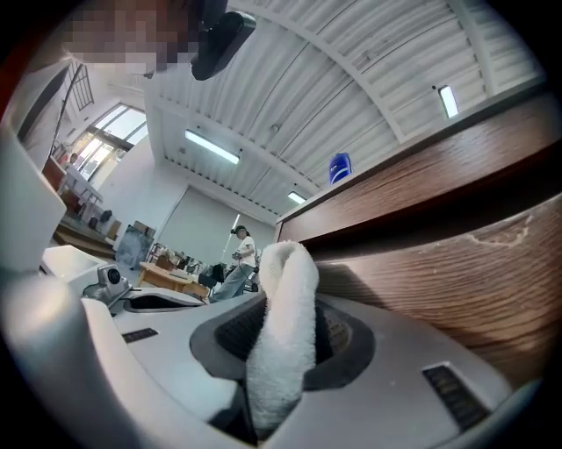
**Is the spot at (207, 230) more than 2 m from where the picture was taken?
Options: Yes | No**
Yes

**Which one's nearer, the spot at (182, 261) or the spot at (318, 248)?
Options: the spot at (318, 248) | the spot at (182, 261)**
the spot at (318, 248)

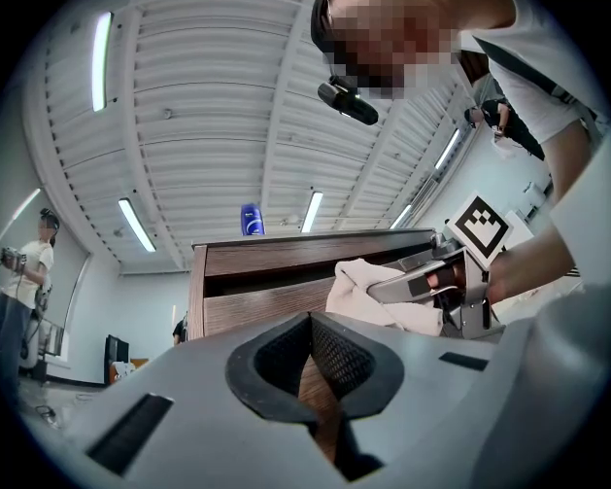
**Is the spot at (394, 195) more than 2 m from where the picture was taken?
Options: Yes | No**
Yes

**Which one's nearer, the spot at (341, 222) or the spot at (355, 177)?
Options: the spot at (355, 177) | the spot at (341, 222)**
the spot at (355, 177)

